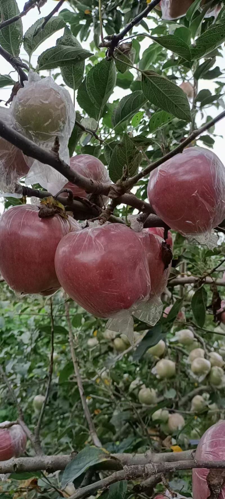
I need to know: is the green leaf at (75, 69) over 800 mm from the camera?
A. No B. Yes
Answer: A
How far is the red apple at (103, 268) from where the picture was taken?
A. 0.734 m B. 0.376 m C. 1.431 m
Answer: B
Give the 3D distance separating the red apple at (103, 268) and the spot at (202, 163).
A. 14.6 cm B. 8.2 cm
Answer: A
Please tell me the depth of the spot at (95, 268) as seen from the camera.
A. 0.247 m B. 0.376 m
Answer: B
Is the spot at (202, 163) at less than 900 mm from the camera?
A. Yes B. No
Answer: A
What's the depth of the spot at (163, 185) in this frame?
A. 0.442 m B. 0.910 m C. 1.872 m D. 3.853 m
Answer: A
